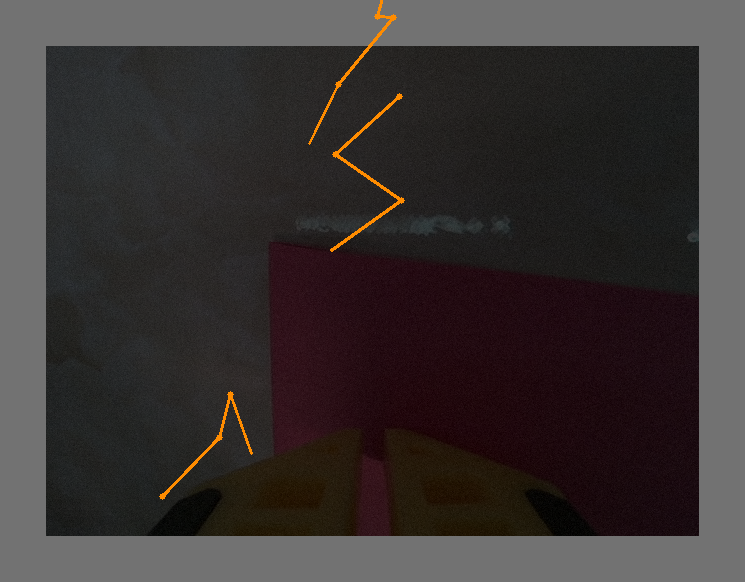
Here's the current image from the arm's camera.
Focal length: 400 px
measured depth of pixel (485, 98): 6.7 centimetres
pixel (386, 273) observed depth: 8.2 centimetres
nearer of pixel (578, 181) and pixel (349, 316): pixel (578, 181)
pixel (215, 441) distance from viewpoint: 12.0 centimetres
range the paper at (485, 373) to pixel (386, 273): 2.8 centimetres
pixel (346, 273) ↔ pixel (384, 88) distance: 3.6 centimetres
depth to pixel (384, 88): 7.4 centimetres
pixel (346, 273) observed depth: 8.5 centimetres
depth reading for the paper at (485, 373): 7.8 centimetres
